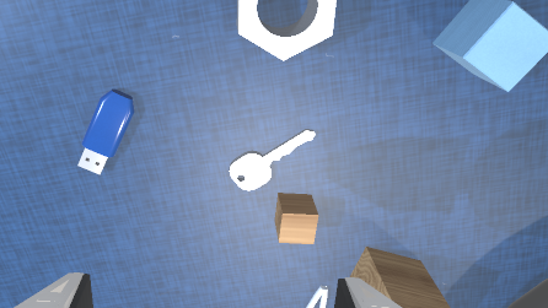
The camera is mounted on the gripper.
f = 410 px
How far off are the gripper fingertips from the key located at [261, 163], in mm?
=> 94
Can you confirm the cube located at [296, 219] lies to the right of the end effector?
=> Yes
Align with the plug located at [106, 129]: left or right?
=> left
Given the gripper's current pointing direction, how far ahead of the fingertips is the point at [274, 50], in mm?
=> 72
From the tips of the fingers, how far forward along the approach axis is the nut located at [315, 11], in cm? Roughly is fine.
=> 7
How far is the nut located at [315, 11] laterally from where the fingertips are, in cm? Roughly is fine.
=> right 4
